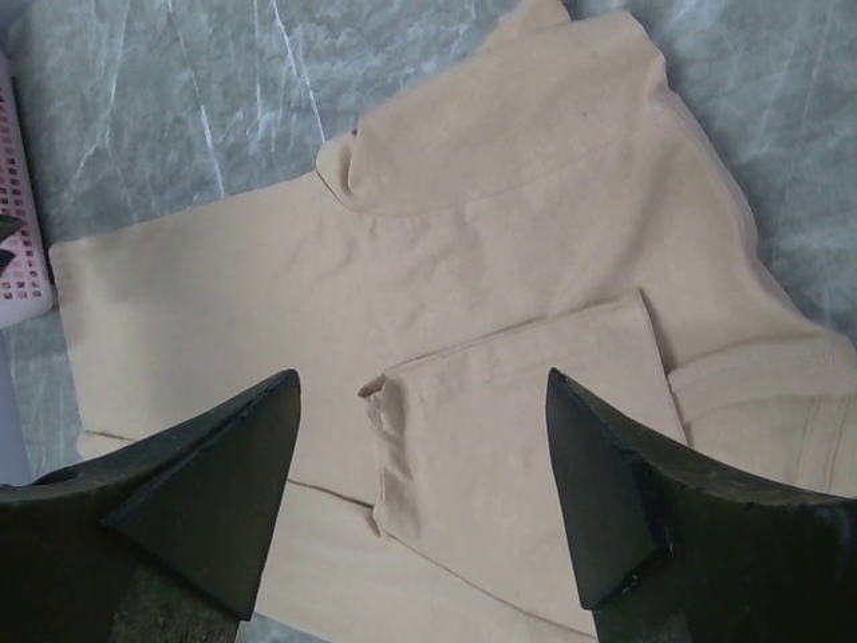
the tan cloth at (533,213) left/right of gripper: Right
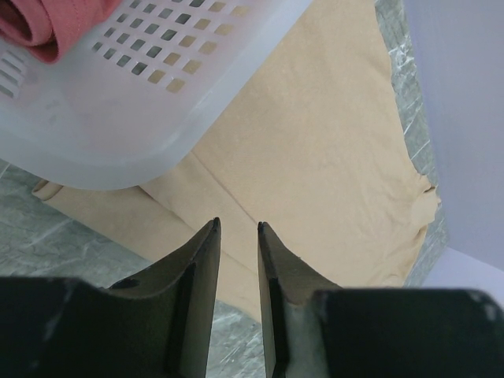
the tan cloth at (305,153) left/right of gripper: Right
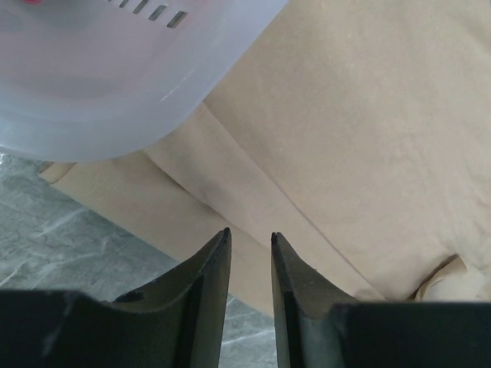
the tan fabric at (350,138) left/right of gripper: Right
